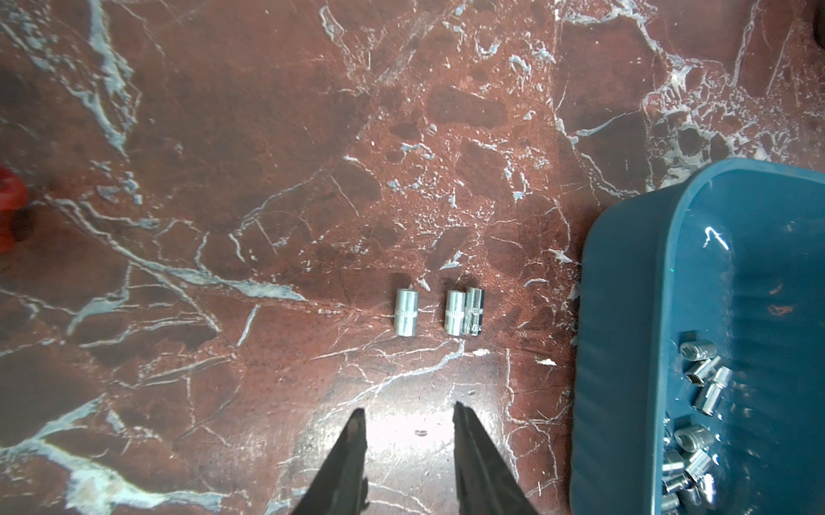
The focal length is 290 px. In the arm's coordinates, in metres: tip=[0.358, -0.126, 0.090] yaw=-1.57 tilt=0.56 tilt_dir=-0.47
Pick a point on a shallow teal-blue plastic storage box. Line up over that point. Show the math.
Shallow teal-blue plastic storage box: at (703, 262)
Spot straight below the gripper: (377, 352)
Error right in the picture ≈ 0.252 m
Error up in the picture ≈ 0.049 m
Picture right, in the arm's axes = (cos(yaw), sin(yaw)) = (cos(-1.57), sin(-1.57)) = (0.001, -1.000)
Picture up, in the arm's axes = (-sin(yaw), cos(yaw)) = (1.000, 0.001)
Move = error right · picture right + error up · picture up = 0.252 · (0.001, -1.000) + 0.049 · (1.000, 0.001) = (0.049, -0.252) m
New position = tip + move = (0.358, -0.126) + (0.049, -0.252) = (0.407, -0.378) m
Distance to move = √(0.049² + (-0.252)²) = 0.257 m
Lined up before the move (within 0.02 m)? 0.257 ≥ 0.02, so no
